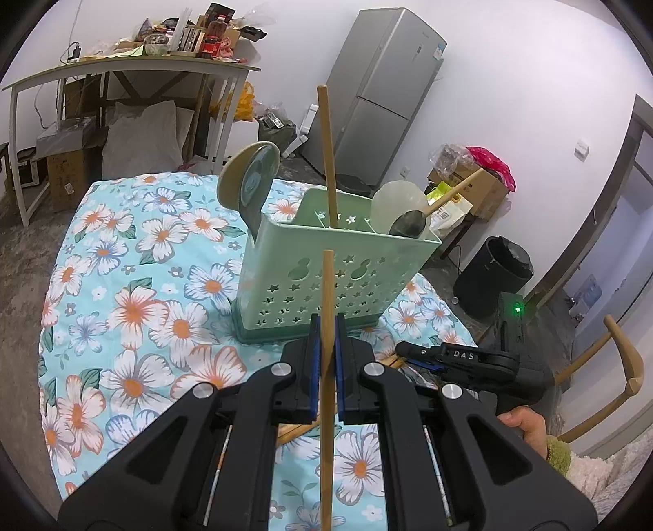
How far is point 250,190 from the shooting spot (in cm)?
17.1

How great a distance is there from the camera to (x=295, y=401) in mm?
68

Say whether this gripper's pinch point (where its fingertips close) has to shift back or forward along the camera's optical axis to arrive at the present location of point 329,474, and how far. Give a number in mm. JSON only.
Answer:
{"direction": "back", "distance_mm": 44}

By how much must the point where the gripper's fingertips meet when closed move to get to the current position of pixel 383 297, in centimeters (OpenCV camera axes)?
(6.4, 0.7, 15.2)

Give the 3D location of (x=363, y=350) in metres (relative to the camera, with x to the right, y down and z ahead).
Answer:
(0.014, 0.036, 0.095)

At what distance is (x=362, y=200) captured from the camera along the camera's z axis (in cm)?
24.8

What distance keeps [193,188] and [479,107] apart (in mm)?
2085

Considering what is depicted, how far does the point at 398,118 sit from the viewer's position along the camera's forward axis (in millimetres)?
1847

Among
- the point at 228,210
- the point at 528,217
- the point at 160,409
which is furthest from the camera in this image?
the point at 528,217

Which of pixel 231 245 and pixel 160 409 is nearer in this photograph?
pixel 160 409

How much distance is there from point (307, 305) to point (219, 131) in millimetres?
1692

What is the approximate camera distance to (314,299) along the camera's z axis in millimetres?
227

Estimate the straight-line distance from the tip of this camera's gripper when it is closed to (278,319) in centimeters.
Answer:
11.4

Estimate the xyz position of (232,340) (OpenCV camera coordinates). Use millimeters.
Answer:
(-92, 77, 221)

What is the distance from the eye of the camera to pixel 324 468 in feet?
0.287

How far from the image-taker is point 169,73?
3.543 feet

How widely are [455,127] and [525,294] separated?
140.9 cm

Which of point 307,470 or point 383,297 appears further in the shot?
point 383,297

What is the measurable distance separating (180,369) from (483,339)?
63.2 cm

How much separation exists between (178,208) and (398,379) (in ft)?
1.140

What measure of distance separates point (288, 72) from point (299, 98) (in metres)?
0.284

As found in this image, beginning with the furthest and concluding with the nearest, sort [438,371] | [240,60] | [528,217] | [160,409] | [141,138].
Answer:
1. [528,217]
2. [240,60]
3. [141,138]
4. [438,371]
5. [160,409]

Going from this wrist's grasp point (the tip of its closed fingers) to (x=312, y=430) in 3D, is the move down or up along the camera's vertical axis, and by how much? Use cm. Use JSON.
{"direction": "down", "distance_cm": 11.5}

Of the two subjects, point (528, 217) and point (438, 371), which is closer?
point (438, 371)

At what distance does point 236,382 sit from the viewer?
18.7 centimetres

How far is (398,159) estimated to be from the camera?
2.192m

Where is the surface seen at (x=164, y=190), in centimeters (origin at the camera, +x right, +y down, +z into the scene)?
(-25.2, -10.8, 31.8)
